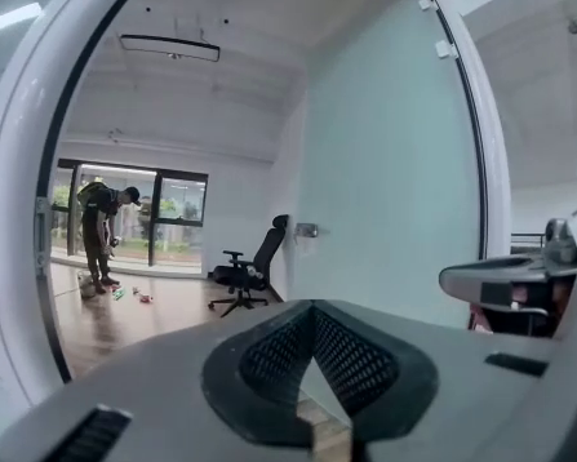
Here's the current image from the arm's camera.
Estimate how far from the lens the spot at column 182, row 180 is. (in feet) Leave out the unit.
10.9
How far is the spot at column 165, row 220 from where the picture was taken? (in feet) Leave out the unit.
11.0
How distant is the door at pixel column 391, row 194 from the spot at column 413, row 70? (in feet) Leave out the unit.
1.8
